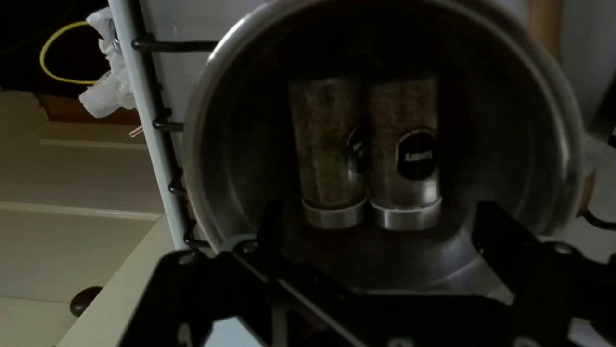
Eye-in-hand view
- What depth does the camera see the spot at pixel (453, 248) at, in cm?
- Approx. 18.8 cm.
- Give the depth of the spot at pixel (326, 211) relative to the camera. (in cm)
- Approx. 19.2 cm.
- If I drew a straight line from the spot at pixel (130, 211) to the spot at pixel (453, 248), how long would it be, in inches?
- Approx. 35.9 in.
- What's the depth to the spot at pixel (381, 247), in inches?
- Approx. 7.9 in.
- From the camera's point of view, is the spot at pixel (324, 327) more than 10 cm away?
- Nope.
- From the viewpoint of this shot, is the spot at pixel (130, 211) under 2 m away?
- Yep.
